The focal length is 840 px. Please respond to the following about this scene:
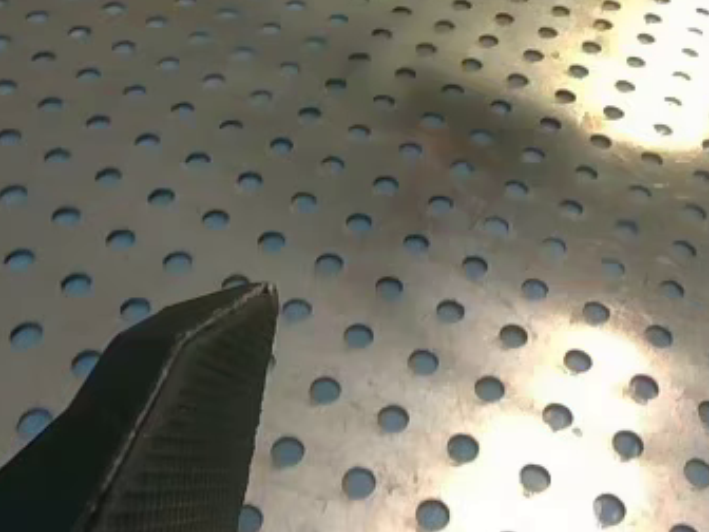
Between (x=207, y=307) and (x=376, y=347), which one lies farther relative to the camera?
(x=376, y=347)

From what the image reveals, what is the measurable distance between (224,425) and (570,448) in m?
0.096

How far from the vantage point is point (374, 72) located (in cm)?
24.5

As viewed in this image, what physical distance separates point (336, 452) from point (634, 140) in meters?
0.127

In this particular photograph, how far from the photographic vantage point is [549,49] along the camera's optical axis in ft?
0.841

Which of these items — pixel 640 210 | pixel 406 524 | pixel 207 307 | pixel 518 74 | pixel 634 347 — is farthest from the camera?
pixel 518 74

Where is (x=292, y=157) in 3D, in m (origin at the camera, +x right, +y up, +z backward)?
(-0.015, 0.028, -0.219)

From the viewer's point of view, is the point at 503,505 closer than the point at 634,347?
Yes

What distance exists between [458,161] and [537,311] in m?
0.053

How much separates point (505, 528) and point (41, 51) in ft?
0.603

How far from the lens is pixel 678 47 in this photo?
0.260 meters

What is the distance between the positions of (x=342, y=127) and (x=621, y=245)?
0.266 feet

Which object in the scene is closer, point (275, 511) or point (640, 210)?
point (275, 511)

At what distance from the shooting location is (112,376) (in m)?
0.080

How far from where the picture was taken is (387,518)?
154 mm

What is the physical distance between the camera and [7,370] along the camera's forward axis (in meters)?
0.176

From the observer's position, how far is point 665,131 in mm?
234

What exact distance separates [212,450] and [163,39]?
0.191 m

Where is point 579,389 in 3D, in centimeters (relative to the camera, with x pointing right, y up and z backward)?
(4.8, -2.6, -17.2)

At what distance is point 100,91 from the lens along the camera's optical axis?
234 mm

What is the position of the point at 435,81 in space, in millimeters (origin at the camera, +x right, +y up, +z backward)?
(24, 54, -243)

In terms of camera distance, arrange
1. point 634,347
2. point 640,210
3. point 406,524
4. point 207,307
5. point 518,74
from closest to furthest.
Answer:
point 207,307, point 406,524, point 634,347, point 640,210, point 518,74

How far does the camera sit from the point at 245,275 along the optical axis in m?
0.192
